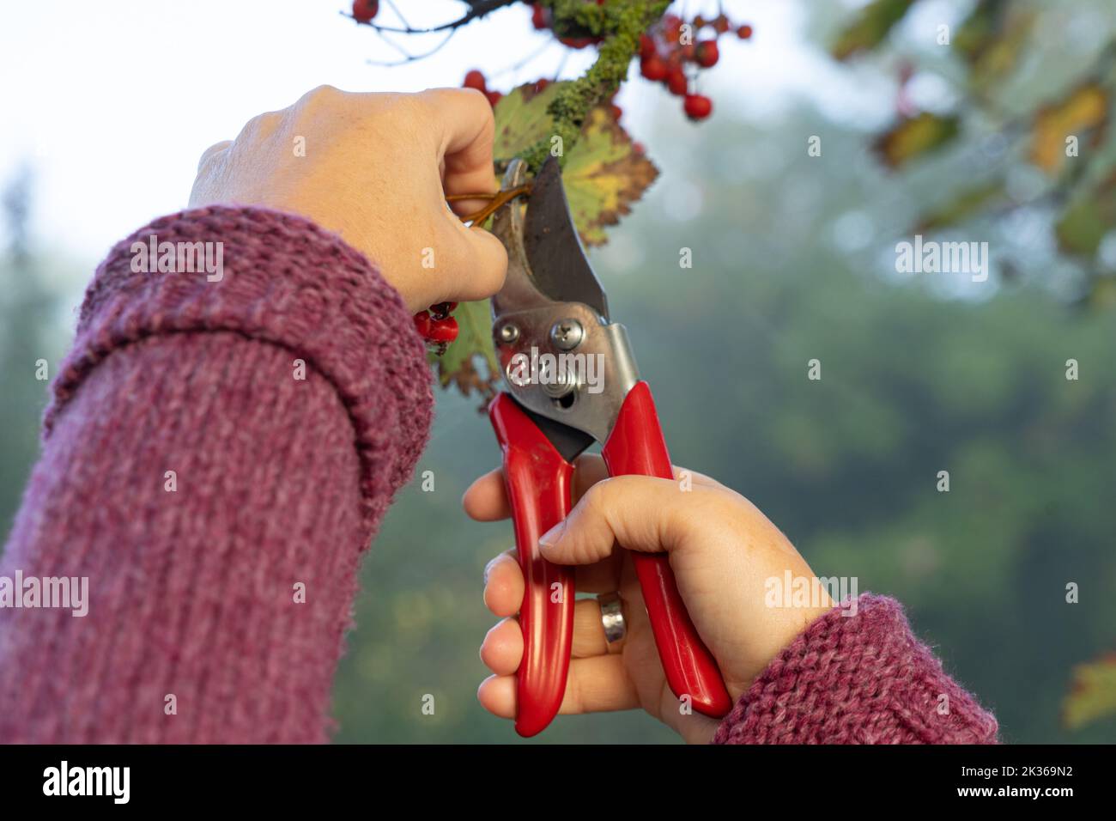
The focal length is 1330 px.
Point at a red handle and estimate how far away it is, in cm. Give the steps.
Location: (539, 574)
Edge pixels: (506, 393), (546, 725)
Size in pixels = sqrt((546 - 506)^2 + (725 - 393)^2) = 334 px
Real size ≈ 11.7 cm
Depth = focal length * real size / size in pixels = 1330 * 11.7 / 334 = 46.6 cm
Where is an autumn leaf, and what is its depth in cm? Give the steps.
Location: (590, 205)
Edge pixels: (457, 386), (603, 107)
Size in pixels = sqrt((603 - 457)^2 + (386 - 107)^2) = 315 px
Real size ≈ 11.5 cm
Depth = focal length * real size / size in pixels = 1330 * 11.5 / 315 = 48.6 cm
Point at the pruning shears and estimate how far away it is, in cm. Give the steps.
Location: (561, 429)
Edge pixels: (520, 161), (699, 710)
Size in pixels = sqrt((699 - 520)^2 + (710 - 161)^2) = 577 px
Real size ≈ 20.1 cm
Depth = focal length * real size / size in pixels = 1330 * 20.1 / 577 = 46.3 cm
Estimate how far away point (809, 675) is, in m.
0.413
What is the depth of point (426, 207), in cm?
41.6
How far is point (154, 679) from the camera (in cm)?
31.1
